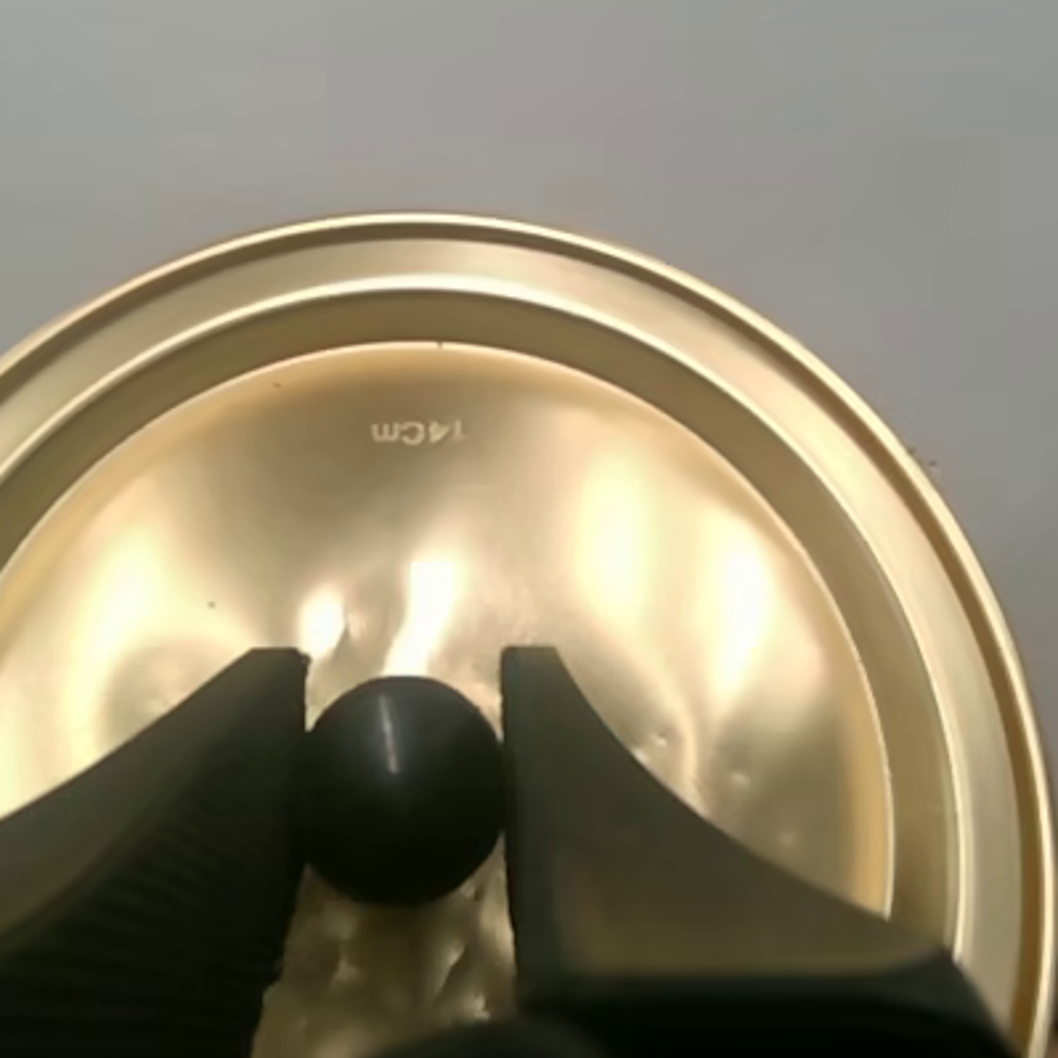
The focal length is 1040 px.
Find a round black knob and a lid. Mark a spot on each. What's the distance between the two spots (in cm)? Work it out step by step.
Round black knob: pixel (399, 794), depth ≈ 11.4 cm
Lid: pixel (399, 441), depth ≈ 15.2 cm
Offset across the image ≈ 3.8 cm
Depth offset = 15.2 − 11.4 = 3.8 cm
Total distance = √(offset across the image² + depth offset²) = √(3.8² + 3.8²) = 5.4 cm
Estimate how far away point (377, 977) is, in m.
0.125
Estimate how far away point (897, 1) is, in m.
0.309
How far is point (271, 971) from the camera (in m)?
0.111
